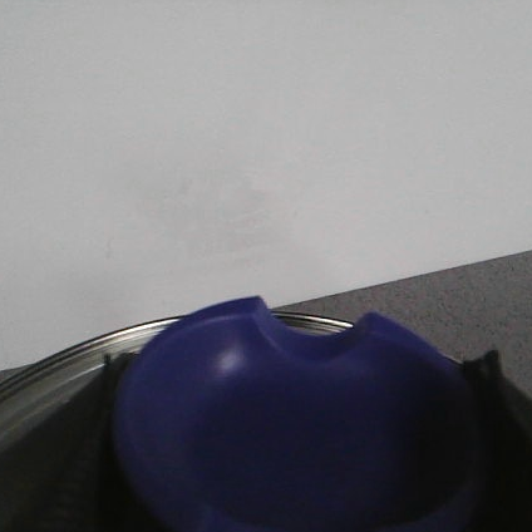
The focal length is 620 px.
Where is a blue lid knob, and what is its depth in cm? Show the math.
Position in the image: (267, 437)
Endpoints: (114, 424), (476, 424)
Apparent span = 476 - 114 = 362 px
True span ≈ 5.6 cm
Distance from the camera = focal length · true span / apparent span = 620 · 5.6 / 362 = 9.6 cm
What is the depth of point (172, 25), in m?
0.33
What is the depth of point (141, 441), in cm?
9.2
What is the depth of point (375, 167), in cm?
43.9
